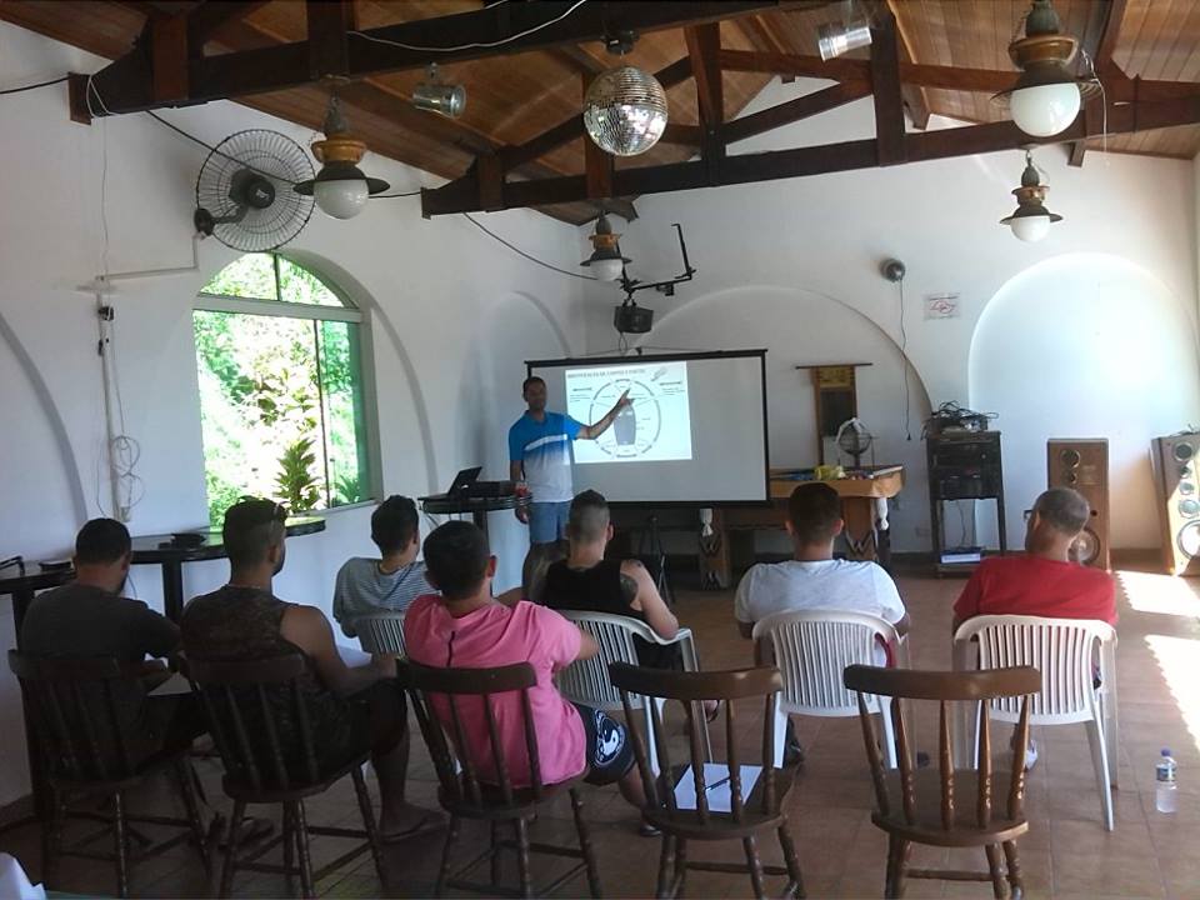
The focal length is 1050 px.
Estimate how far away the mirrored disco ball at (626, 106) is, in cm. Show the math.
Edge pixels: (625, 65), (625, 157)
Actual size ~ 31.0 cm
Apparent size = 157 - 65 = 92 px
Distance from the camera = focal length * actual size / apparent size = 1050 * 31.0 / 92 = 353.8 cm
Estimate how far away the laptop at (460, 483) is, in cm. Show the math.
Edge pixels: (443, 497), (481, 466)
Actual size ~ 27.7 cm
Apparent size = sqrt((481 - 443)**2 + (497 - 466)**2) = 49 px
Distance from the camera = focal length * actual size / apparent size = 1050 * 27.7 / 49 = 593.6 cm
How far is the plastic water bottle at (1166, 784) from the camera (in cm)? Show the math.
Edge pixels: (1166, 748), (1166, 814)
Actual size ~ 20.6 cm
Apparent size = 814 - 748 = 66 px
Distance from the camera = focal length * actual size / apparent size = 1050 * 20.6 / 66 = 327.7 cm
